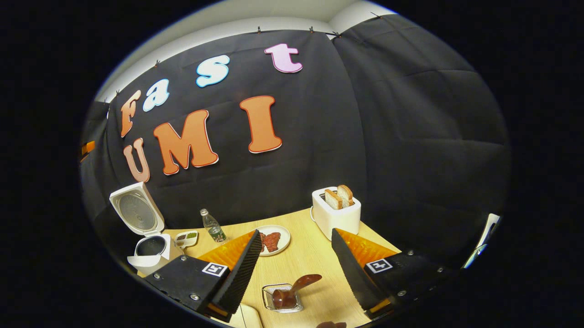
<question>What's the z-distance of the plate at (284, 238) from the camera?</question>
<answer>Looks like 50.9 cm.</answer>
<question>What's the z-distance of the surface at (330, 170) from the camera?</question>
<answer>Looks like 78.3 cm.</answer>
<question>What's the z-distance of the toaster at (336, 214) from the camera?</question>
<answer>Looks like 39.4 cm.</answer>
